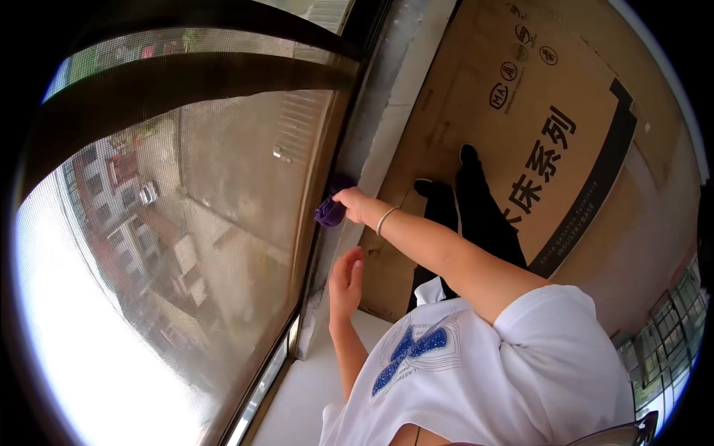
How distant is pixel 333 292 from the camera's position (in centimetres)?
40.8

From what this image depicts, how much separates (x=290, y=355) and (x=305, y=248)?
108.0 cm

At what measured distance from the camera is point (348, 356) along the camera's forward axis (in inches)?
15.11

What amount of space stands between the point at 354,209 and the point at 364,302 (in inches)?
56.70

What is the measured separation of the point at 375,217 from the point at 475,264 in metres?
0.214

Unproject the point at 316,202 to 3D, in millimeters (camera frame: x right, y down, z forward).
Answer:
(-125, -86, 562)

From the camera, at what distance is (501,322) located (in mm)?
185

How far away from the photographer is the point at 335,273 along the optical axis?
41.9 cm

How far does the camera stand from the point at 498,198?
44.52 inches

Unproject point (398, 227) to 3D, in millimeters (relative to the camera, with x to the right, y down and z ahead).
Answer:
(53, -17, 384)

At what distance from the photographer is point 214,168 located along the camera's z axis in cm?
612.3

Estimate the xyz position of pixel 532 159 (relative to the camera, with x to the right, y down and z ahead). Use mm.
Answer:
(892, -414, 941)

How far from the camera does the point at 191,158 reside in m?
6.326

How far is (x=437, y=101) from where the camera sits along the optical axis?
3.114 feet

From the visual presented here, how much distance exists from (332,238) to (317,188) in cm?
22.1

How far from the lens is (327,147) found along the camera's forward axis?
469 millimetres
